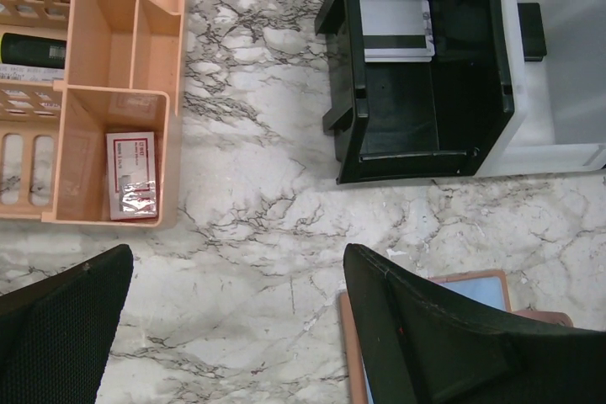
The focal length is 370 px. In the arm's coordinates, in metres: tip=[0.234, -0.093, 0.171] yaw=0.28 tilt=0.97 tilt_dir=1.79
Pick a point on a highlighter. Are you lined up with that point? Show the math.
Highlighter: pixel (18, 50)
Spot straight below the gripper: (226, 245)
Error right in the picture ~ -0.165 m
Error up in the picture ~ 0.153 m
Picture right, in the arm's axes = (cos(yaw), sin(yaw)) = (cos(0.28), sin(0.28)) = (0.961, 0.276)
Picture up, in the arm's axes = (-sin(yaw), cos(yaw)) = (-0.276, 0.961)
Move = error right * picture right + error up * picture up = -0.165 * (0.961, 0.276) + 0.153 * (-0.276, 0.961) = (-0.201, 0.101) m
Target = tip + move = (0.234, -0.093) + (-0.201, 0.101) = (0.033, 0.008) m
Length of the move = sqrt((-0.201)**2 + 0.101**2) = 0.225 m
Lined up (within 0.02 m)? 0.225 >= 0.02, so no
